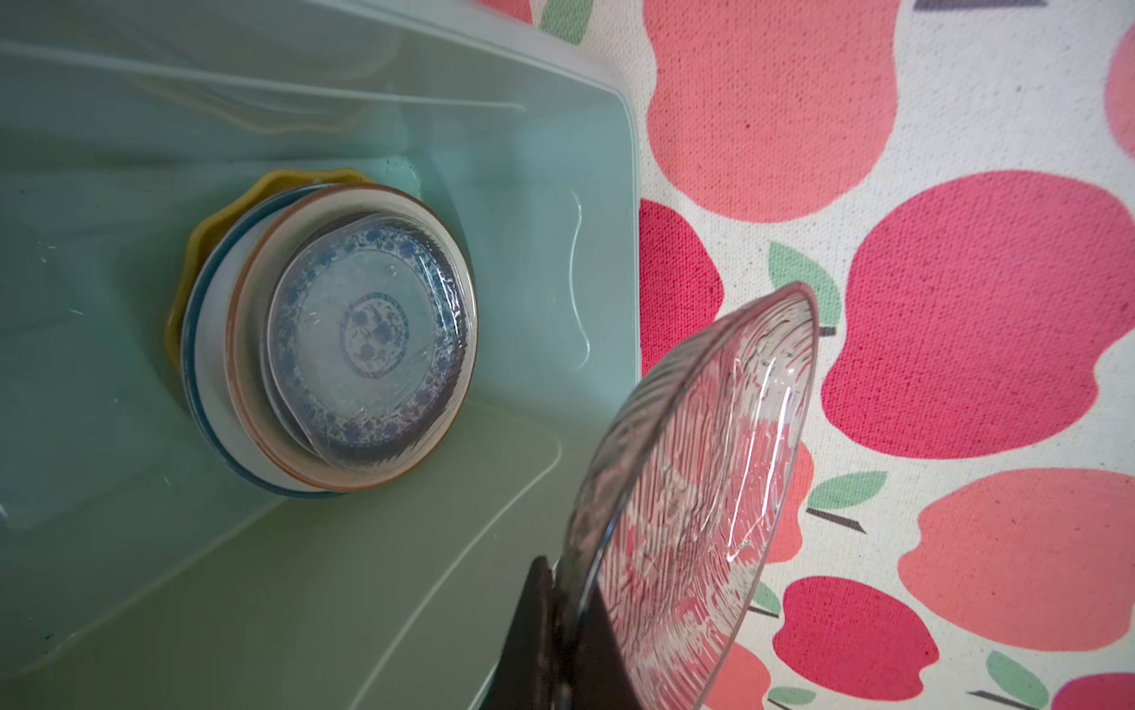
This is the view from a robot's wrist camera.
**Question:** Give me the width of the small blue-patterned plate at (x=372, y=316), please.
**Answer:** It measures about 0.148 m.

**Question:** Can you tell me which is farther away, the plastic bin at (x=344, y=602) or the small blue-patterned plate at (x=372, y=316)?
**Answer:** The small blue-patterned plate, it's more distant.

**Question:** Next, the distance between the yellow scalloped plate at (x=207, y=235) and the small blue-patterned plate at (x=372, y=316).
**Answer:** approx 0.092 m

